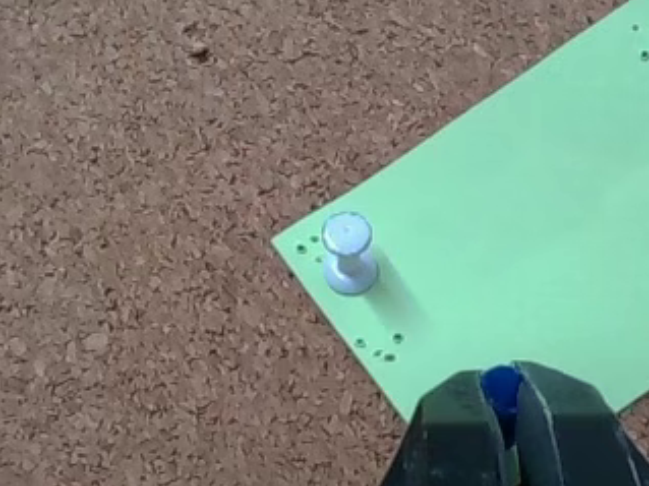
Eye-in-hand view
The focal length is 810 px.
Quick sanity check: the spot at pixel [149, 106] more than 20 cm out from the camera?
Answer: no
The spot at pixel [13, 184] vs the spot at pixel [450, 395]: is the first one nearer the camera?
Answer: no
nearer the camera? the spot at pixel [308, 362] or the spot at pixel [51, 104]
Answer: spot at pixel [308, 362]
